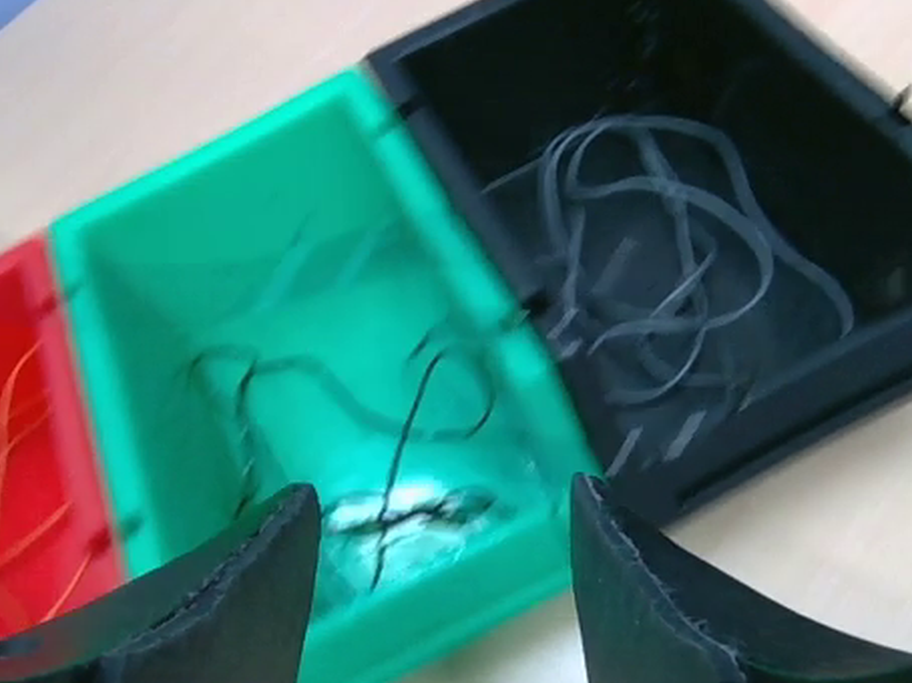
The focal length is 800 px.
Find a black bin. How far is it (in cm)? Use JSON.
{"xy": [637, 35], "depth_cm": 29.8}
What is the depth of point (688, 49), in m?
0.288
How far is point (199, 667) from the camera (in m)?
0.083
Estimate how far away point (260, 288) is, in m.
0.320
